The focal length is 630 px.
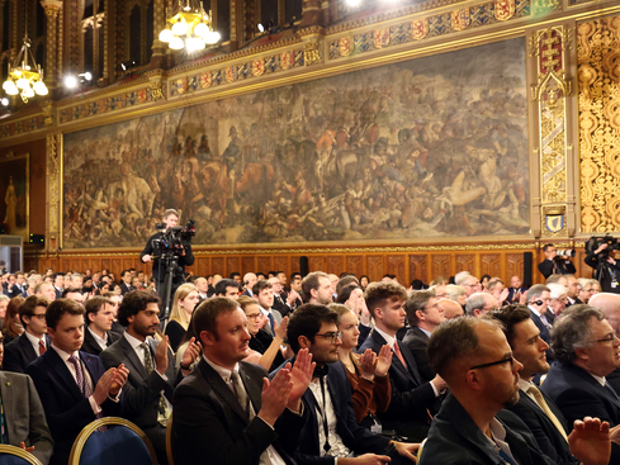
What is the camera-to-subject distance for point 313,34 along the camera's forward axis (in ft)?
47.9

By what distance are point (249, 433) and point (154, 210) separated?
51.6 feet

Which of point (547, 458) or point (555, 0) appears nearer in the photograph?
point (547, 458)

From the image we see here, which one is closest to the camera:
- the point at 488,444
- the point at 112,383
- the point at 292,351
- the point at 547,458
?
the point at 488,444

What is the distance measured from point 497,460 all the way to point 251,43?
1526cm

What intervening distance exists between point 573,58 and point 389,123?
12.1 ft

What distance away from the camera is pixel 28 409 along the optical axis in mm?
3282

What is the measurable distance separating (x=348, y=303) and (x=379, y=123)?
27.7 ft

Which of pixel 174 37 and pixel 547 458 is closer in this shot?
pixel 547 458

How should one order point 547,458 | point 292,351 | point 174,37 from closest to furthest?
1. point 547,458
2. point 292,351
3. point 174,37

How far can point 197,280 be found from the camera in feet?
36.5

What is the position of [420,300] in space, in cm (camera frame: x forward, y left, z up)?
(469, -80, -50)

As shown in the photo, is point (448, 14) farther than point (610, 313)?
Yes

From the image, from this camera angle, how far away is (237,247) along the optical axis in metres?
16.1

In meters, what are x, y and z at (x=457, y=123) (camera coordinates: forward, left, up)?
(13.18, -2.96, 2.21)

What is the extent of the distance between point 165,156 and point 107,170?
96.3 inches

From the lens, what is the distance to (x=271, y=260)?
1558 centimetres

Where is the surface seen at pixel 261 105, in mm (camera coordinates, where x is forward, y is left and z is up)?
(15689, 1201, 3144)

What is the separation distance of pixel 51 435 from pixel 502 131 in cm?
1109

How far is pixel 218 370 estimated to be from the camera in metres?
2.87

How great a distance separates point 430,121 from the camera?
44.1 feet

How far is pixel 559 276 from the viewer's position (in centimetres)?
975

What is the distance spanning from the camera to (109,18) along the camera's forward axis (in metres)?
19.3
